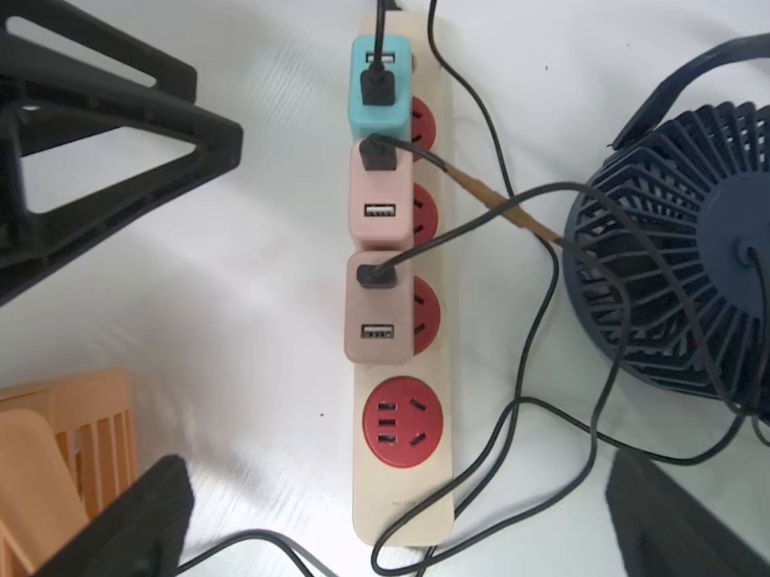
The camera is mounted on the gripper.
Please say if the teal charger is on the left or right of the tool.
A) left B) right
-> A
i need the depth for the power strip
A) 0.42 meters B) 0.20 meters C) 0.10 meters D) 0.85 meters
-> B
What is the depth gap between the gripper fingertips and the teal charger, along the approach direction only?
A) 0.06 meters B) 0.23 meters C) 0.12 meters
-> C
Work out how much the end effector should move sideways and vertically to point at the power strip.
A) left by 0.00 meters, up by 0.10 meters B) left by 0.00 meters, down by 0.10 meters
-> B
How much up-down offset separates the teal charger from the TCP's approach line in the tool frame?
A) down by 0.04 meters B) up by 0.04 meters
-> B
